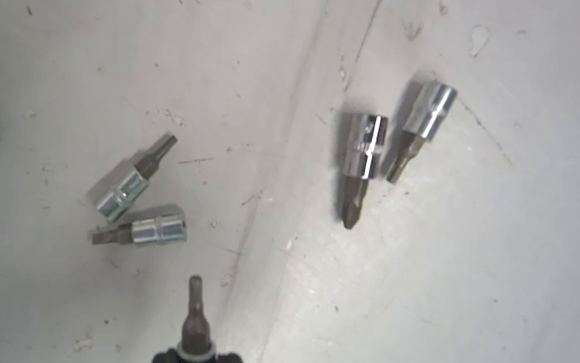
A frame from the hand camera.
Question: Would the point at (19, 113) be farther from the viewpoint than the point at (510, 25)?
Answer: no

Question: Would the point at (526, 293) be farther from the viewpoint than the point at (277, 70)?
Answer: yes

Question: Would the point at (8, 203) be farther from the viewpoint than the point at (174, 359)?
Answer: yes

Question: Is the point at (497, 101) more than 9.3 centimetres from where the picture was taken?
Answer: yes

